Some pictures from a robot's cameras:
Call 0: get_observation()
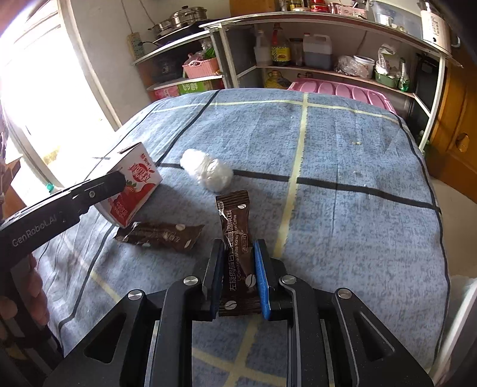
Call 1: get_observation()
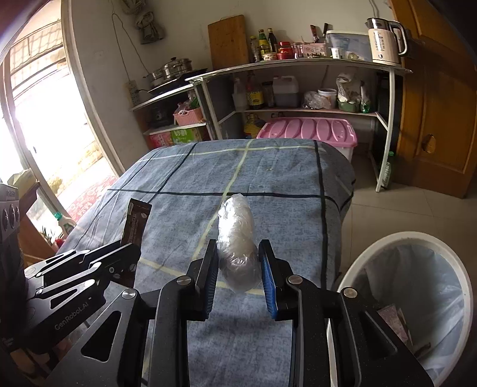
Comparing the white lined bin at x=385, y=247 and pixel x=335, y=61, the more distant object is pixel x=335, y=61.
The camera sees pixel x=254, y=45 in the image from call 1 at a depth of thirty-six inches.
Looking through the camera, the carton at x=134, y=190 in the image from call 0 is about six inches away.
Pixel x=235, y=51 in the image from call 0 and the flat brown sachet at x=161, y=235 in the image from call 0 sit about thirty-nine inches from each other.
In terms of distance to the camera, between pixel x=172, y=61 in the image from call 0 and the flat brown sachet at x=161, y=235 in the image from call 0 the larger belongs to pixel x=172, y=61 in the image from call 0.
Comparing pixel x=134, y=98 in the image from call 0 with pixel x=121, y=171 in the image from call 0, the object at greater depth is pixel x=134, y=98 in the image from call 0.
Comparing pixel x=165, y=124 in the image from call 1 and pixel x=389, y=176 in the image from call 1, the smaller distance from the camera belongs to pixel x=389, y=176 in the image from call 1.
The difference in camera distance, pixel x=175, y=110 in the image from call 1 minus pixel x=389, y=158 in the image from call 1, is nineteen inches.
